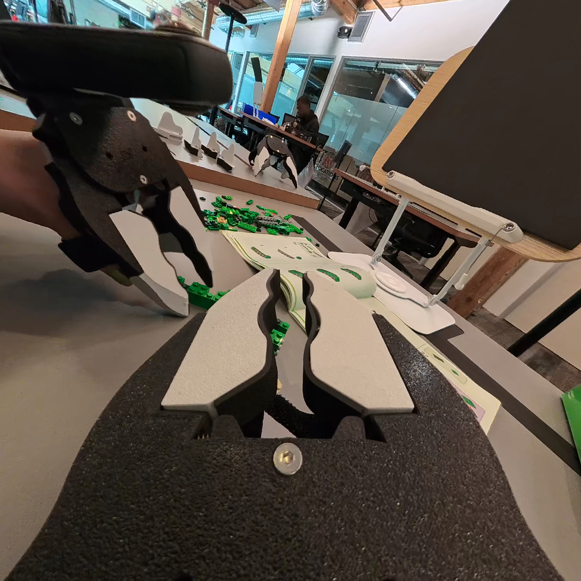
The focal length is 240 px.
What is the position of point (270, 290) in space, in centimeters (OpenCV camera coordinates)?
(-0.9, 0.0, 10.7)

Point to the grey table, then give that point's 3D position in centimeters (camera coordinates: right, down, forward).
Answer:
(62,362), at (-13.7, 4.3, 14.7)

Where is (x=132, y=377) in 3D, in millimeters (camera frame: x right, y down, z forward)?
(-45, 25, 69)

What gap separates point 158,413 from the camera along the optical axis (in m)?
0.061

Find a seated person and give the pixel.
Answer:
(303, 120)

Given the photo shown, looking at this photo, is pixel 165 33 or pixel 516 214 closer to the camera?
pixel 165 33

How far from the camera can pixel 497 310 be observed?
2.994m

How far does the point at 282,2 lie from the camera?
16.051 feet

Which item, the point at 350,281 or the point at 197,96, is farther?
the point at 350,281

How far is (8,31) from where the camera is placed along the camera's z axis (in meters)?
0.113

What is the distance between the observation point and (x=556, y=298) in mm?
2669

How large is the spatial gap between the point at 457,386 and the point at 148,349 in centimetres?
31.5

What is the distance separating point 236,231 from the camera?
0.397 metres

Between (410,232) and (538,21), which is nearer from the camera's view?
(538,21)

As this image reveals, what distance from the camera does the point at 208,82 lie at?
115 millimetres

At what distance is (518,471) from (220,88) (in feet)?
1.180

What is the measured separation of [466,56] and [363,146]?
502.7 centimetres

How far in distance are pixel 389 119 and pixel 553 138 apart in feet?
16.362

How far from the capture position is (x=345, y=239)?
2.034 feet

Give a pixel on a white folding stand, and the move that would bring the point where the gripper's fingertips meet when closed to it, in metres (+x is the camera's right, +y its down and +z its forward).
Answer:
(405,302), offset (0.198, 0.030, 0.276)
